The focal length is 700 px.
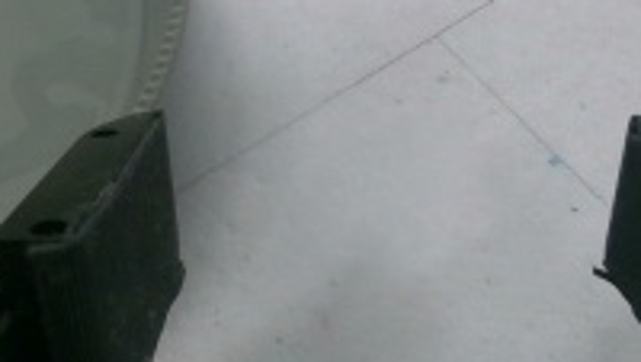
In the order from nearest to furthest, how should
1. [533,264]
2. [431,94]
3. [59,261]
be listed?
[59,261] → [533,264] → [431,94]

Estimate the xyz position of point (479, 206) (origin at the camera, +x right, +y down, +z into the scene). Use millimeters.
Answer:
(34, 5, 145)

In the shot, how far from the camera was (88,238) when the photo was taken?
0.077m

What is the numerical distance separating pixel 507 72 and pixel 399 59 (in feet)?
0.084

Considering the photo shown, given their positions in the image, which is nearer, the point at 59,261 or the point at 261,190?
the point at 59,261

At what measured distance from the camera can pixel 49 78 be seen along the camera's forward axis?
0.563ft

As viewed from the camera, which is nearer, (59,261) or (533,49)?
(59,261)

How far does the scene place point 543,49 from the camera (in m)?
0.163

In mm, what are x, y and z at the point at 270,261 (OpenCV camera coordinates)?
(-10, 17, 144)

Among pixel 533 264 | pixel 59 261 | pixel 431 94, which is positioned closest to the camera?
pixel 59 261

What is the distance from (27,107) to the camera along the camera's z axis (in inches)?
6.62

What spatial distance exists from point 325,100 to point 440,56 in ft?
0.097

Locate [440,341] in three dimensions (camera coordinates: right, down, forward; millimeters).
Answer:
(23, 31, 132)

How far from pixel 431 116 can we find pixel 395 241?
3.2 cm

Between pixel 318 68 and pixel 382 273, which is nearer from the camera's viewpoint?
pixel 382 273

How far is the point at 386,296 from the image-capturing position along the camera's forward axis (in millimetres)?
138

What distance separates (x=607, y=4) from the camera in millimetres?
168

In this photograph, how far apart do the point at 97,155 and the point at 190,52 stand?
8.2cm

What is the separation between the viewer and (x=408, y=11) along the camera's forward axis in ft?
0.567

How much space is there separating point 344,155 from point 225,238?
0.032 meters

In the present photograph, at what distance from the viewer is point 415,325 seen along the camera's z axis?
0.134 metres

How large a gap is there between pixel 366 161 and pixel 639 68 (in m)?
0.067

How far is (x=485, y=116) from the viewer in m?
0.156
